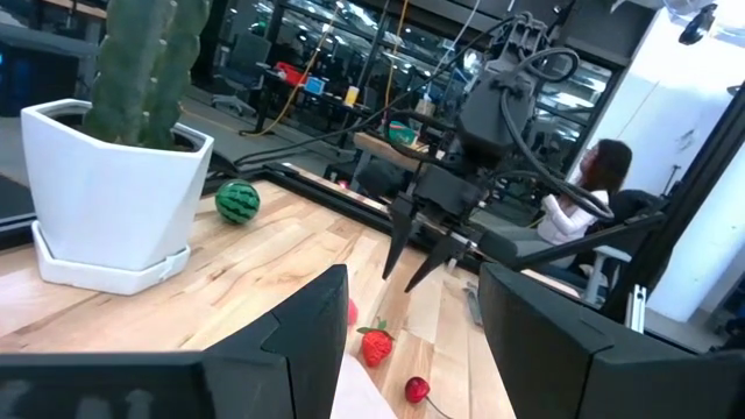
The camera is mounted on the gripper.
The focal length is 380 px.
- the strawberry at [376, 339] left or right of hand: left
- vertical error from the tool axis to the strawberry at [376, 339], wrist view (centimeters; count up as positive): -20
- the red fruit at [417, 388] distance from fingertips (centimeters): 28
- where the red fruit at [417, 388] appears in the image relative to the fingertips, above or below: below
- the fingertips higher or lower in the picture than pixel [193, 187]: lower
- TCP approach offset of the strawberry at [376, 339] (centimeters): 22
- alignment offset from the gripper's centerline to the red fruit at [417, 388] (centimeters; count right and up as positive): (3, -22)
